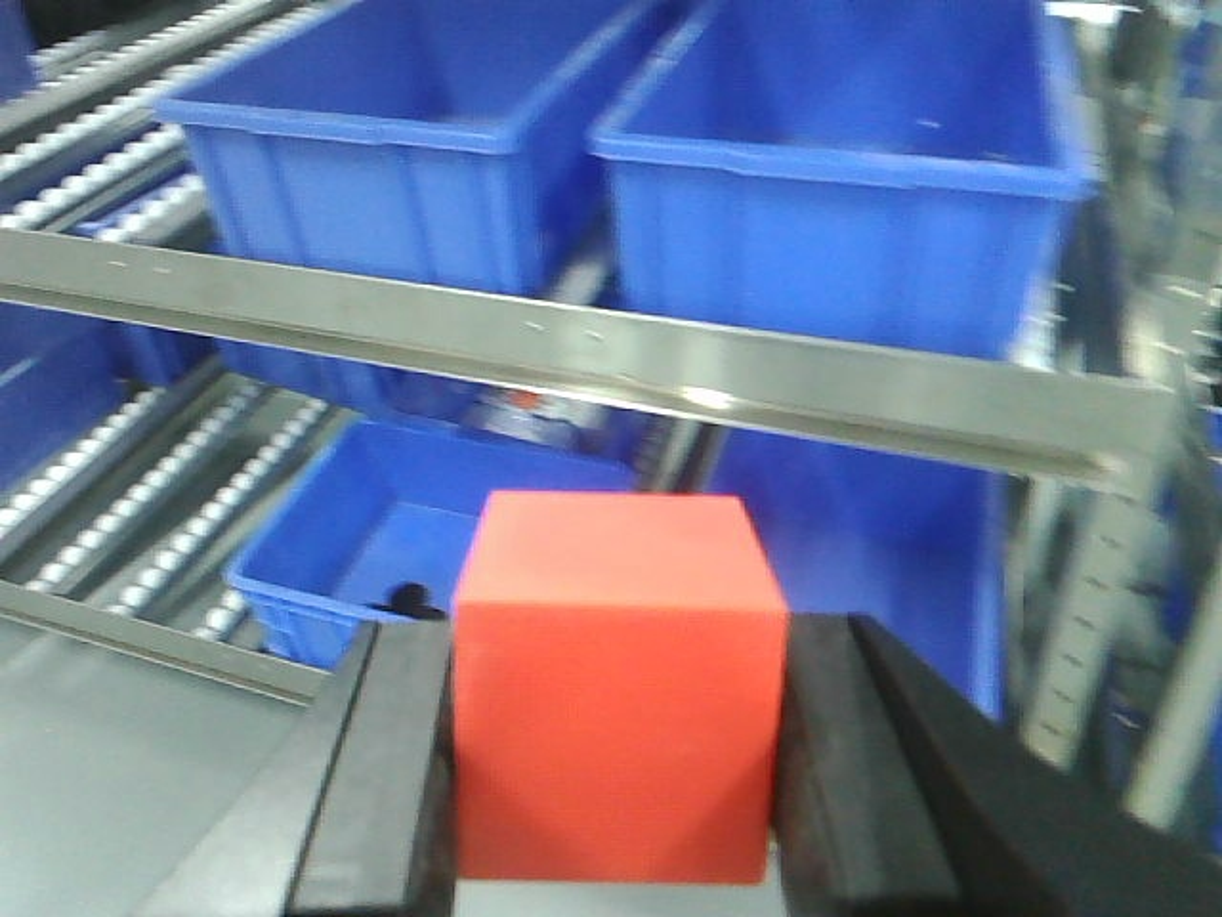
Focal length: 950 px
Estimate the red block's real width, not how big it looks in the image.
about 3.5 centimetres
how far away is the red block from the camera in this shot
about 9.9 centimetres
